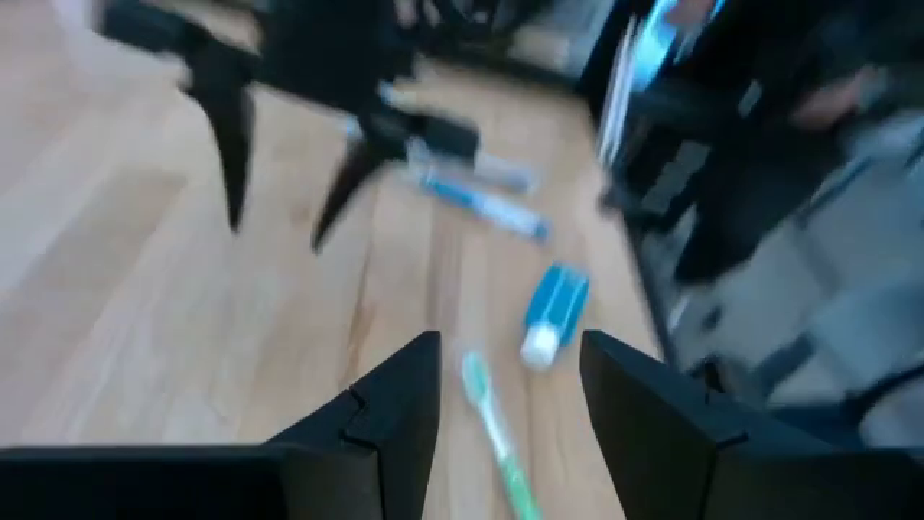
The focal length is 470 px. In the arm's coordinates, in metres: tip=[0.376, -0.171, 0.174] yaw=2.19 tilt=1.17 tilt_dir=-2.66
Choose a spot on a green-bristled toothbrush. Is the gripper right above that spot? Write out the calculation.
Green-bristled toothbrush: at (477, 377)
Going straight down, the gripper lands: below the image
Gap right in the image ≈ 0.048 m
Gap up in the image ≈ 0.096 m
Image right, in the arm's axes = (cos(yaw), sin(yaw)) = (cos(2.19), sin(2.19)) = (-0.580, 0.814)
Image up, in the arm's axes = (-sin(yaw), cos(yaw)) = (-0.814, -0.580)
Move = gap right × image right + gap up × image up = 0.048 × (-0.580, 0.814) + 0.096 × (-0.814, -0.580) = (-0.106, -0.017) m
Target = tip + move = (0.376, -0.171) + (-0.106, -0.017) = (0.270, -0.188) m
Length of the move = √((-0.106)² + (-0.017)²) = 0.107 m
Lined up (within 0.02 m)? 0.107 ≥ 0.02, so no
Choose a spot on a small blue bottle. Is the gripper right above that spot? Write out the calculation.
Small blue bottle: at (559, 298)
Going straight down, the gripper lands: below the image
Gap right in the image ≈ 0.105 m
Gap up in the image ≈ 0.162 m
Image right, in the arm's axes = (cos(yaw), sin(yaw)) = (cos(2.19), sin(2.19)) = (-0.580, 0.814)
Image up, in the arm's axes = (-sin(yaw), cos(yaw)) = (-0.814, -0.580)
Move = gap right × image right + gap up × image up = 0.105 × (-0.580, 0.814) + 0.162 × (-0.814, -0.580) = (-0.193, -0.008) m
Target = tip + move = (0.376, -0.171) + (-0.193, -0.008) = (0.183, -0.179) m
Length of the move = √((-0.193)² + (-0.008)²) = 0.193 m
Lined up (within 0.02 m)? 0.193 ≥ 0.02, so no
